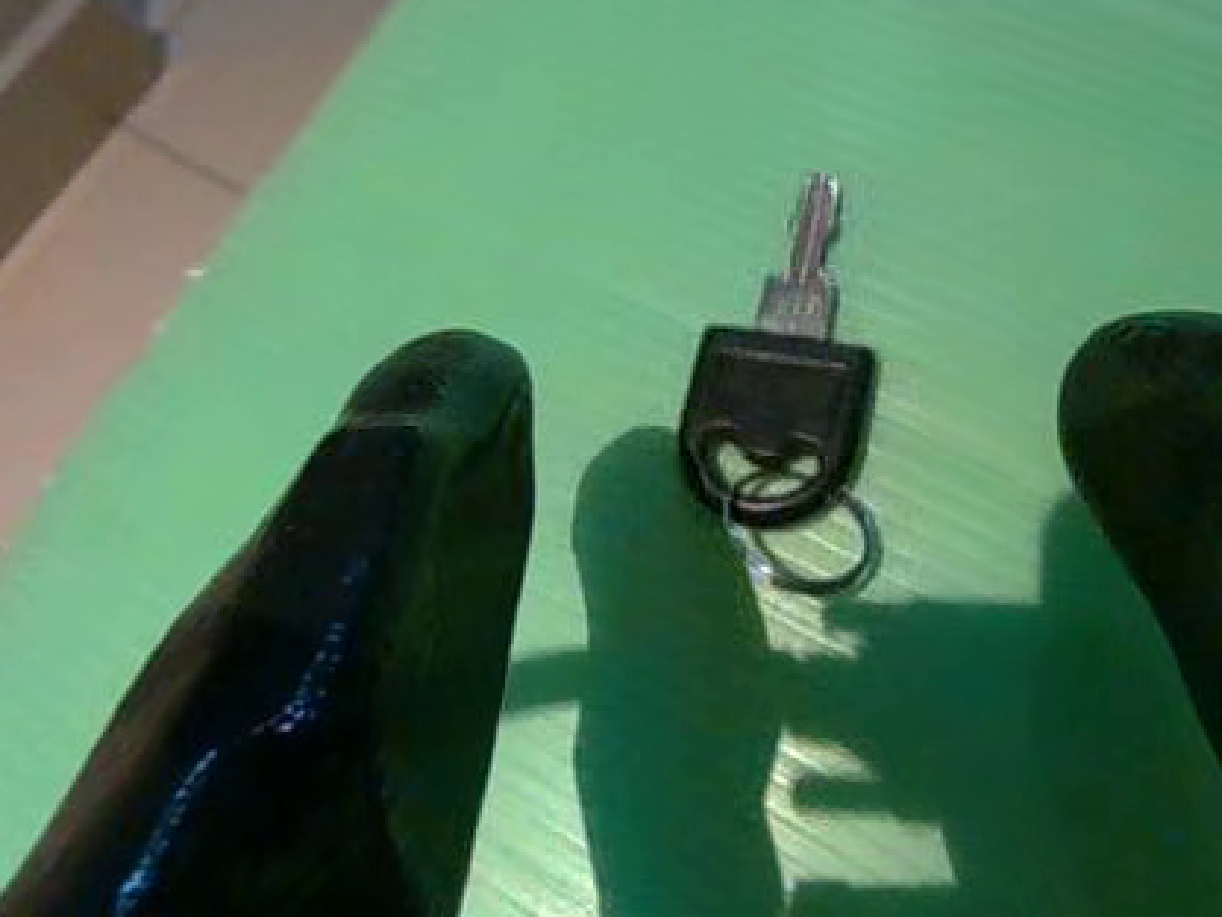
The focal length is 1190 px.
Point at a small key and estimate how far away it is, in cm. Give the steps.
Position in the image: (776, 404)
Endpoints: (707, 335), (874, 368)
Apparent size = √((874 − 707)² + (368 − 335)²) = 170 px
True size ≈ 1.8 cm
Distance from the camera = focal length × true size / apparent size = 1190 × 1.8 / 170 = 12.6 cm
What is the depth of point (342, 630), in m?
0.063
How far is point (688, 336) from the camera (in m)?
0.131
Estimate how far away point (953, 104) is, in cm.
14.0
